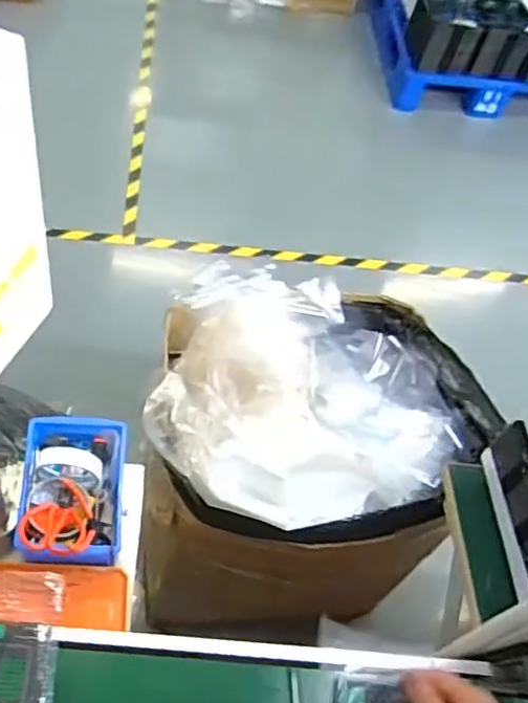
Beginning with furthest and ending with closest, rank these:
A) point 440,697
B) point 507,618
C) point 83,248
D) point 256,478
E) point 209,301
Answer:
point 83,248 → point 209,301 → point 256,478 → point 507,618 → point 440,697

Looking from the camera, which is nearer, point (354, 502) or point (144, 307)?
point (354, 502)

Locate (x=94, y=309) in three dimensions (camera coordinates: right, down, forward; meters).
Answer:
(-0.596, -0.140, 2.210)

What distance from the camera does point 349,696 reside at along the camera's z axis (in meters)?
0.518

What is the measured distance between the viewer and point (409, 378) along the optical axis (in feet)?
4.383

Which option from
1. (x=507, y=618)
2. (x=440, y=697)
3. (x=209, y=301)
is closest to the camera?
(x=440, y=697)

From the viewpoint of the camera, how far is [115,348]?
2.230 metres

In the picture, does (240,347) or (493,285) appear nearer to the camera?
(240,347)

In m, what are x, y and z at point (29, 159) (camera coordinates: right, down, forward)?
(-0.153, -0.120, 0.424)

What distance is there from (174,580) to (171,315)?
58.3 cm

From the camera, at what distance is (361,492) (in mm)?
1127

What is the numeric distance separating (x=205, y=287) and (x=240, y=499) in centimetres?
45.8

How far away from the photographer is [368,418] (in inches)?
47.37

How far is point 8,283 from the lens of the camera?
44.1 cm

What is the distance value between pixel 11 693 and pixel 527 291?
218.1 cm

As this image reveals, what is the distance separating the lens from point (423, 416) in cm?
116.2

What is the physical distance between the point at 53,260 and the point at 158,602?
1256mm

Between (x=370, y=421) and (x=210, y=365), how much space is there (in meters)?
0.308

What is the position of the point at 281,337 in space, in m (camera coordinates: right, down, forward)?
(0.022, -0.016, 1.208)

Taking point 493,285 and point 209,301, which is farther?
point 493,285

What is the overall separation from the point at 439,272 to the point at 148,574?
4.944 feet

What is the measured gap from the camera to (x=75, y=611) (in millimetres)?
718

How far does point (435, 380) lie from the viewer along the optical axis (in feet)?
4.156
